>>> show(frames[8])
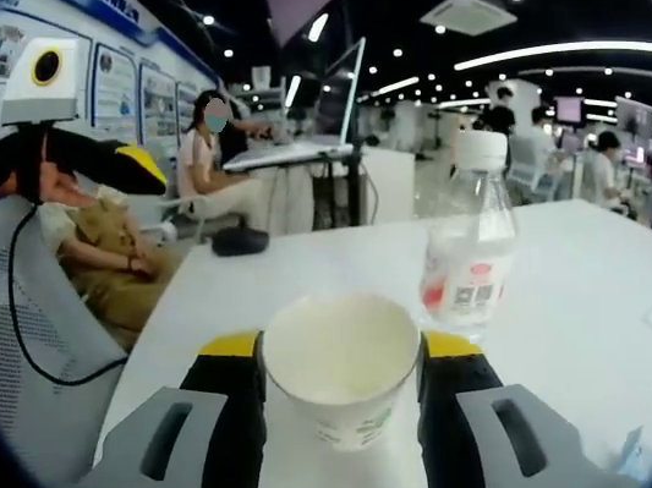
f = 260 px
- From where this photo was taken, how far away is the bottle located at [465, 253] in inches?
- 5.0 inches.
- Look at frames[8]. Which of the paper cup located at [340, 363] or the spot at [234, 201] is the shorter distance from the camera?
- The paper cup located at [340, 363].
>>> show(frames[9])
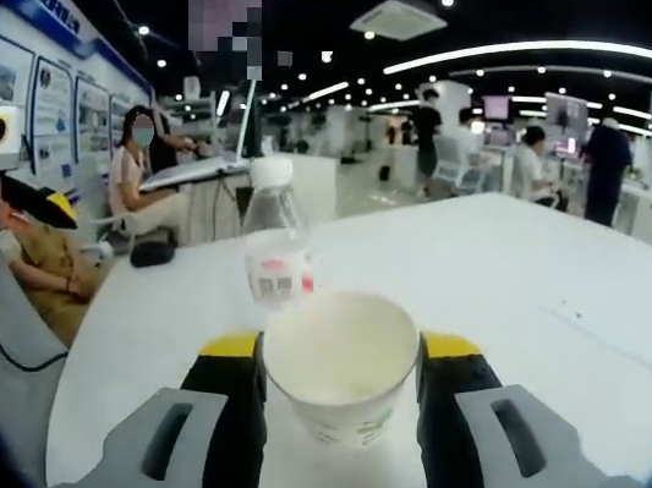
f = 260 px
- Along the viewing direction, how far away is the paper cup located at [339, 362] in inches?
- 3.8 inches.
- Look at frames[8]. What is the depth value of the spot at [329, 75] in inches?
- 25.0 inches.
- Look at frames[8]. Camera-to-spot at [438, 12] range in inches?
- 74.6 inches.
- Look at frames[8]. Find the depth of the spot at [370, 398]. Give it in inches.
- 3.1 inches.
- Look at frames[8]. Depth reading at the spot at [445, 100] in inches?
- 154.6 inches.
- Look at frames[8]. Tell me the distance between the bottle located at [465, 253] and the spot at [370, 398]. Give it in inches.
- 3.6 inches.
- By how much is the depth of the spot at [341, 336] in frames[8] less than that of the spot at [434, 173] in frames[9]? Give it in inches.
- 106.9 inches.
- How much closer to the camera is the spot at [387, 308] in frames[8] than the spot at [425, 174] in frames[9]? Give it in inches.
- 124.5 inches.
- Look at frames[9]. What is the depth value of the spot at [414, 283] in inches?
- 13.3 inches.
